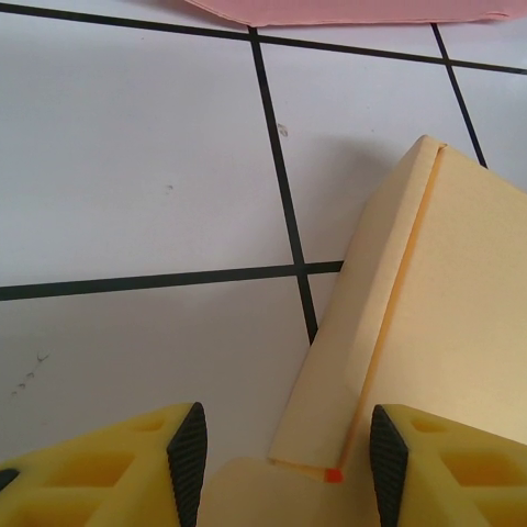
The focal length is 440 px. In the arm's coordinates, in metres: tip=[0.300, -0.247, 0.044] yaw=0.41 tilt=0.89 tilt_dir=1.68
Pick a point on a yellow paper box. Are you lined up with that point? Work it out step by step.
Yellow paper box: pixel (504, 318)
Spot straight below the gripper: (243, 427)
Error right in the picture ≈ 0.065 m
Error up in the picture ≈ 0.029 m
Picture right, in the arm's axes = (cos(yaw), sin(yaw)) = (cos(0.41), sin(0.41)) = (0.917, 0.399)
Picture up, in the arm's axes = (-sin(yaw), cos(yaw)) = (-0.399, 0.917)
Move = error right × picture right + error up × picture up = 0.065 × (0.917, 0.399) + 0.029 × (-0.399, 0.917) = (0.048, 0.053) m
Target = tip + move = (0.300, -0.247) + (0.048, 0.053) = (0.348, -0.194) m
Length of the move = √(0.048² + 0.053²) = 0.072 m
Lined up (within 0.02 m)? 0.072 ≥ 0.02, so no
